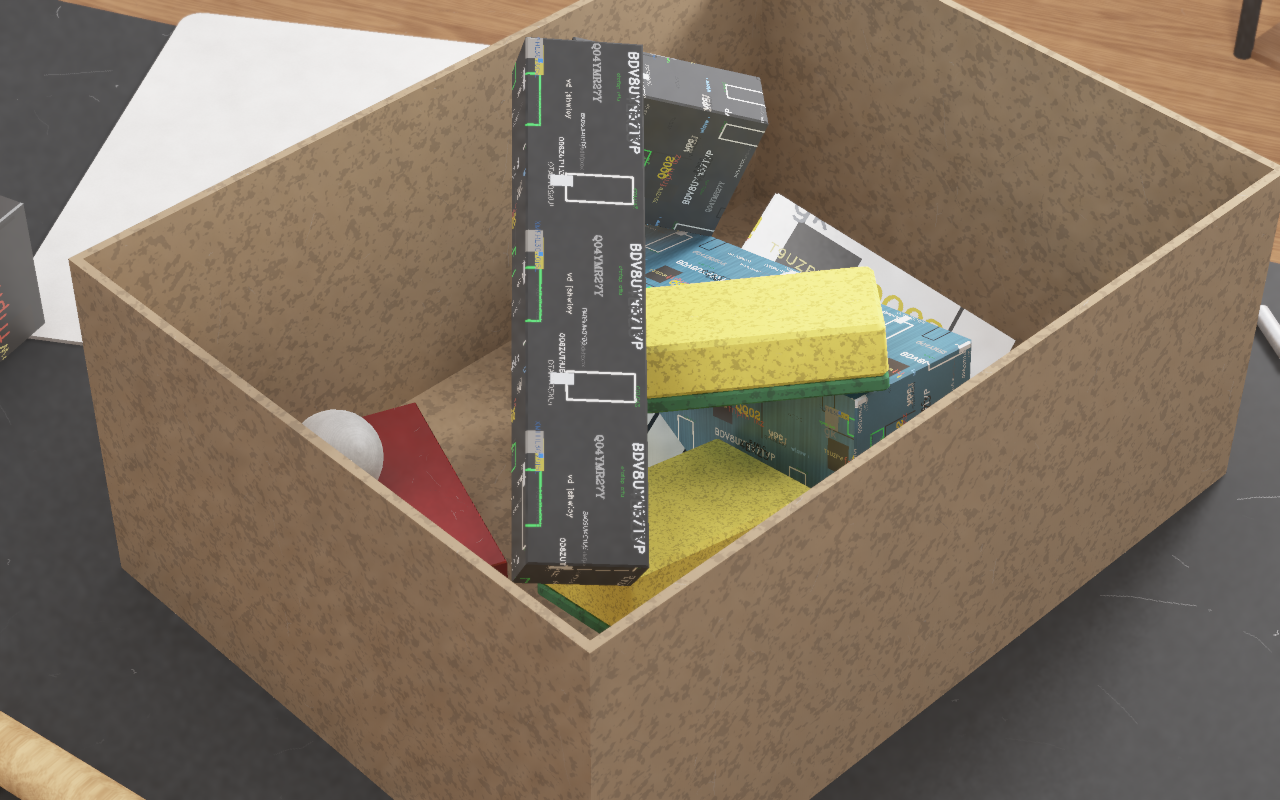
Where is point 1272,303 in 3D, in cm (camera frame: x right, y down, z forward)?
(31.3, -4.8, 127.9)

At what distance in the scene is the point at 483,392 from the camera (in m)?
1.219

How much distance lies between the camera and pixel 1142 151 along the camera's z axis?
3.684 ft

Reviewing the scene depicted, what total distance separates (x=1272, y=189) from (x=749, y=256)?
0.731 feet

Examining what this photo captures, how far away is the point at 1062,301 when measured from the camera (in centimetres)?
120.4

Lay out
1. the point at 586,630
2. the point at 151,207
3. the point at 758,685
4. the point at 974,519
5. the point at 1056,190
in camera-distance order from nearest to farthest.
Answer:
the point at 758,685
the point at 974,519
the point at 586,630
the point at 1056,190
the point at 151,207

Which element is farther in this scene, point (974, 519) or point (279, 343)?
point (279, 343)

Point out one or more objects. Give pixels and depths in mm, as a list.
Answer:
- sponge [765, 340]: 994 mm

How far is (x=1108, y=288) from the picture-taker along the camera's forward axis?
101.1cm

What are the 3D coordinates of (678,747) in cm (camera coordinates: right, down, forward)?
(1.4, 12.6, 93.4)

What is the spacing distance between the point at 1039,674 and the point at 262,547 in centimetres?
33.0

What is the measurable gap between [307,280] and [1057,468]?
13.08 inches

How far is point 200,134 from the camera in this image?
1381mm

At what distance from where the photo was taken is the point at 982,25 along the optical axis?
115.9 centimetres

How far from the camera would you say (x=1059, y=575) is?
110.4 centimetres

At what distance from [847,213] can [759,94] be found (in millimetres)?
193

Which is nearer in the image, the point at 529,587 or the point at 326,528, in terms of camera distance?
the point at 326,528

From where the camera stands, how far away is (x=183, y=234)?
1.055m
